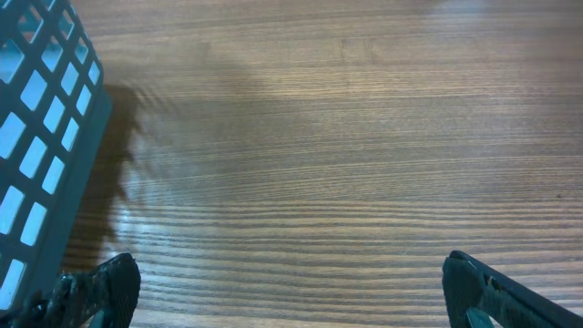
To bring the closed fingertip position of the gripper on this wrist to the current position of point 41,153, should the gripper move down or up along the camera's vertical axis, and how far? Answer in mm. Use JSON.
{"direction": "up", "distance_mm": 41}

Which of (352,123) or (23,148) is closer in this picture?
(23,148)

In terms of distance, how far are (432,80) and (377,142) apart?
4.49 inches

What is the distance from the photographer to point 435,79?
33.2 centimetres

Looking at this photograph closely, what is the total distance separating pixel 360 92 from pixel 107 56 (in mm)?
308

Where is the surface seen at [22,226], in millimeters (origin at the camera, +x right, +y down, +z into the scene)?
(-163, 38, 177)

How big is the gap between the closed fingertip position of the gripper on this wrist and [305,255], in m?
0.140

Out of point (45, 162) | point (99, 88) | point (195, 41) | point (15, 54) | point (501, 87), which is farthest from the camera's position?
point (195, 41)

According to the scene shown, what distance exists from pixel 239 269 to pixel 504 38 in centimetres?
41.8

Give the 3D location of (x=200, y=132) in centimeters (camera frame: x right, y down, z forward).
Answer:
(-9.2, -3.2, 29.6)

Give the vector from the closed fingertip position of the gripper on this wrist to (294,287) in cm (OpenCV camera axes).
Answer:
(0.3, 5.7, 12.2)

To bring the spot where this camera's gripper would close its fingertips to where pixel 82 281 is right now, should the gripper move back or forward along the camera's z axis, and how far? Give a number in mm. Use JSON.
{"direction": "back", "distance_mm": 22}

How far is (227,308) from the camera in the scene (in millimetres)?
211

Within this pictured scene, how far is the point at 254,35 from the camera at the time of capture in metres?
0.378

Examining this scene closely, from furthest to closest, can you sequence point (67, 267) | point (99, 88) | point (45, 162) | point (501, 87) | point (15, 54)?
point (501, 87) → point (99, 88) → point (67, 267) → point (45, 162) → point (15, 54)

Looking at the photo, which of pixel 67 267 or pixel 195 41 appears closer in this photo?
pixel 67 267

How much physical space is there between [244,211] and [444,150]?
0.642 ft

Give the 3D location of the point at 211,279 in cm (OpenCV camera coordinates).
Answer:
(-6.1, 8.7, 22.1)

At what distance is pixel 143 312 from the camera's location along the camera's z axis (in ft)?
0.689

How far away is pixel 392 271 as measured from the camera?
22.3 centimetres

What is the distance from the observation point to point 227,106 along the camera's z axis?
31.4 centimetres

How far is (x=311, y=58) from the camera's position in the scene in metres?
0.353

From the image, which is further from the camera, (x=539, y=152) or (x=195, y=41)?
(x=195, y=41)

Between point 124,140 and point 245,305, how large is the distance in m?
0.199

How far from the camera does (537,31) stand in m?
0.379

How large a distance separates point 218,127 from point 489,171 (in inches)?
10.29

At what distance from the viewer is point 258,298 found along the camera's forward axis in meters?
0.214
